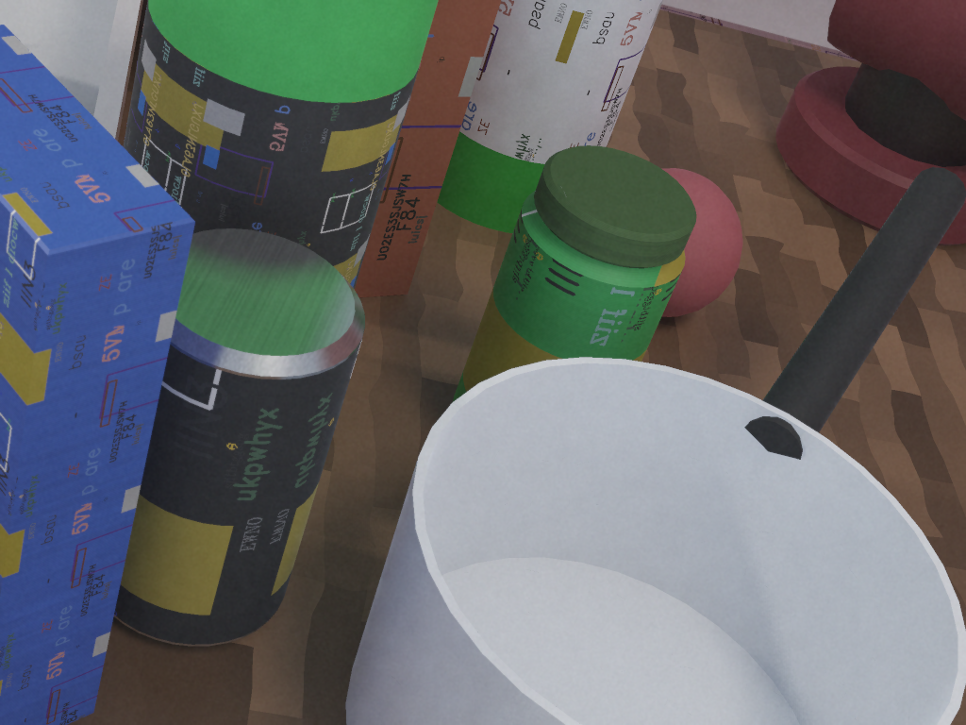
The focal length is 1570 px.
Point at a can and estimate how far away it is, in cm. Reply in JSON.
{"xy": [238, 436], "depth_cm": 43.9}
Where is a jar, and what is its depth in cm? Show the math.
Location: (585, 264)
Edges: (502, 264), (659, 320)
Apparent span = sqrt((659 - 502)**2 + (320 - 264)**2) = 167 px
Real span ~ 6.0 cm
Distance = focal length * real span / apparent span = 1570 * 6.0 / 167 = 56.4 cm
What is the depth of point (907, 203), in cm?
61.4
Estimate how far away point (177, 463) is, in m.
0.447
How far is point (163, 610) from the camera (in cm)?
48.3
